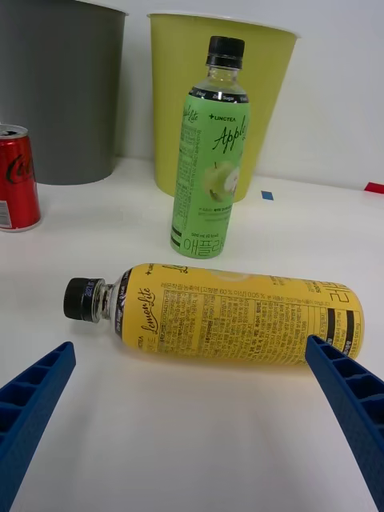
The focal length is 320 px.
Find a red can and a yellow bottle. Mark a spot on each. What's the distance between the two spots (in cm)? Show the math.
Red can: pixel (17, 188), depth ≈ 32.8 cm
Yellow bottle: pixel (233, 315), depth ≈ 20.4 cm
Gap in the image plane ≈ 23.8 cm
Depth gap = 32.8 − 20.4 = 12.4 cm
Straight-line distance = √(gap in the image plane² + depth gap²) = √(23.8² + 12.4²) = 26.8 cm
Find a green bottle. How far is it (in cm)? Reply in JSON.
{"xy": [210, 168], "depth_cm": 29.2}
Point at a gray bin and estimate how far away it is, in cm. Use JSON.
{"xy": [63, 88], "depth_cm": 40.8}
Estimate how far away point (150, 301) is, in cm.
20.3
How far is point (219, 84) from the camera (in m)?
0.27
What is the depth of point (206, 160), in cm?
28.8
